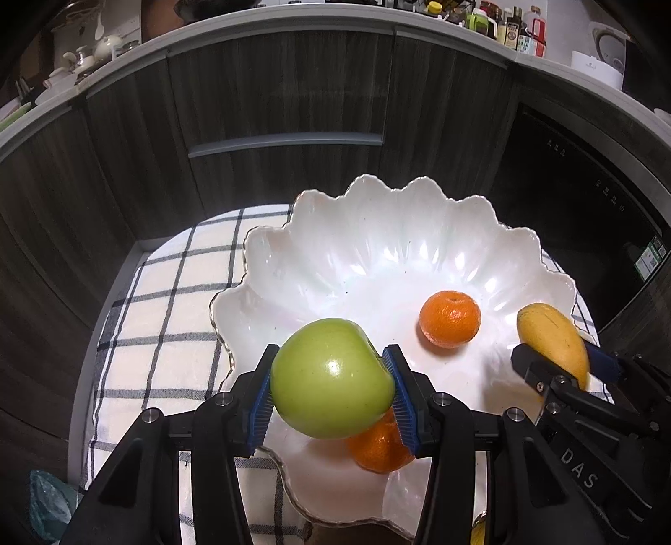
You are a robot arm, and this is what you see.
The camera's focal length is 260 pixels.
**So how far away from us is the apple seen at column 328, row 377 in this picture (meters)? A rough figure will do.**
0.08

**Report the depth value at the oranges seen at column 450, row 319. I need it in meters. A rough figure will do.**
0.16

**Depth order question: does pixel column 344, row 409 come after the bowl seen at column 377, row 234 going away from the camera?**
no

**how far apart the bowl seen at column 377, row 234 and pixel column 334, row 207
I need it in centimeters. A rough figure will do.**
5

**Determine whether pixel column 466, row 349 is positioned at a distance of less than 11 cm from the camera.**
no

